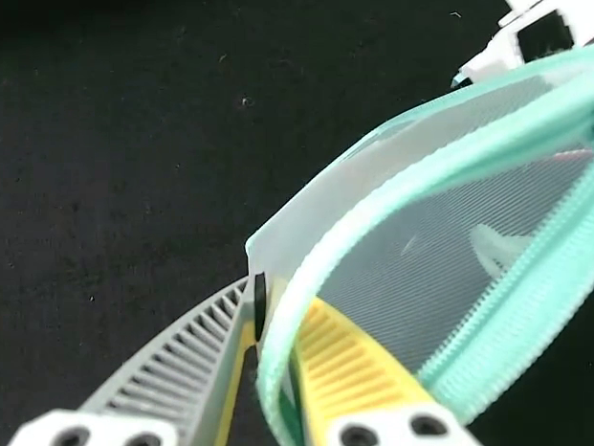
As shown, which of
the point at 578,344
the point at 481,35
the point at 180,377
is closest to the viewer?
the point at 180,377

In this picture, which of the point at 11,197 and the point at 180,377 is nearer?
the point at 180,377

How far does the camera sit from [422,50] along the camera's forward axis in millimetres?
296

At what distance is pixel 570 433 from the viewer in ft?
0.800

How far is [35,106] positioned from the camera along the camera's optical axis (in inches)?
11.76

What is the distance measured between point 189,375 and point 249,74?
249 millimetres

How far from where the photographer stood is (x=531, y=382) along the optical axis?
0.250m

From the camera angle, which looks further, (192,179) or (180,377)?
(192,179)

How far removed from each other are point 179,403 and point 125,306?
20.6 cm

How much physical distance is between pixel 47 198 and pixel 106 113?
0.228 feet

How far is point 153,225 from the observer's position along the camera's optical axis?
0.911ft

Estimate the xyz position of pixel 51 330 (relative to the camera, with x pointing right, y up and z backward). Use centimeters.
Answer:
(-15.2, -6.6, -26.6)

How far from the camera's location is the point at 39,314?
269 millimetres

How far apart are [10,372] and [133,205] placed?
0.411 ft

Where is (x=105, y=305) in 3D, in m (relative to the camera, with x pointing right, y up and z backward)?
(-0.119, -0.051, -0.268)

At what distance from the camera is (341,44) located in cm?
29.9

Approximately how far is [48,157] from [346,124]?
0.202 meters

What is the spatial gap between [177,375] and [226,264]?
0.185 meters

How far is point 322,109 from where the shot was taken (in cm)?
29.0

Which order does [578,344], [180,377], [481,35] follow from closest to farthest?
[180,377] → [578,344] → [481,35]

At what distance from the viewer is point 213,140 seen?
0.288 m

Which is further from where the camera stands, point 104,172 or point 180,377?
point 104,172

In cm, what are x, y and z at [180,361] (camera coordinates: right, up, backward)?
(-2.4, -2.9, -9.0)
